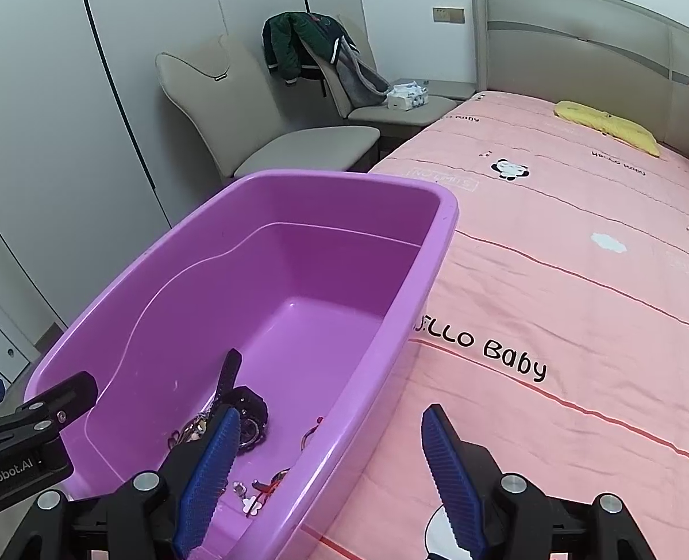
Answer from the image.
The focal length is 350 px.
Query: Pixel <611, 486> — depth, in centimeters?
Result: About 23.2 cm.
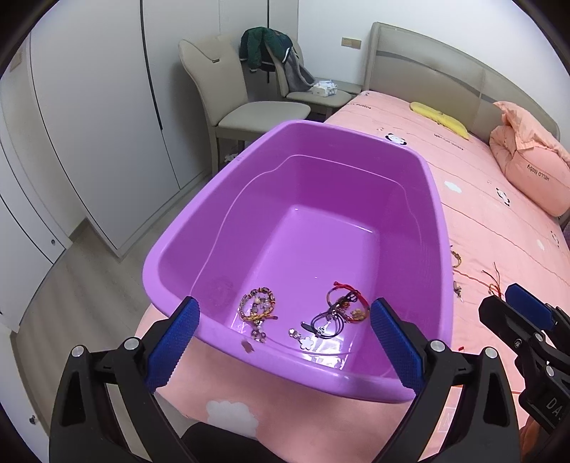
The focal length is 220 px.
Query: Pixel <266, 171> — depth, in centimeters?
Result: About 31.4 cm.
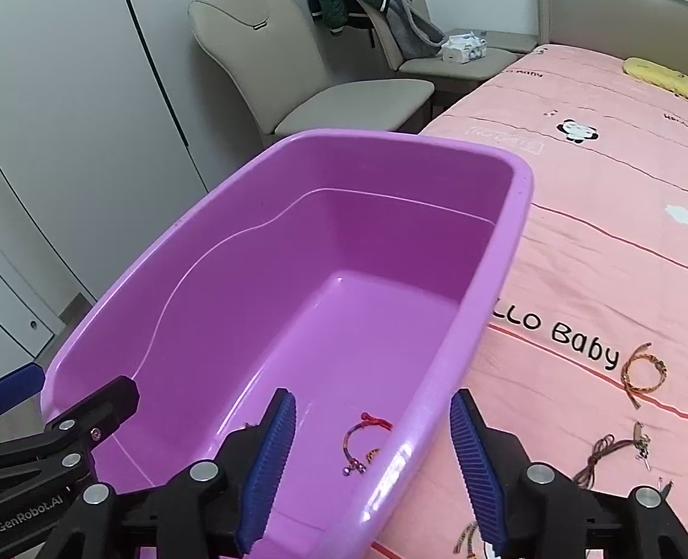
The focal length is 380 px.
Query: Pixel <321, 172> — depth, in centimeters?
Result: About 38.5 cm.
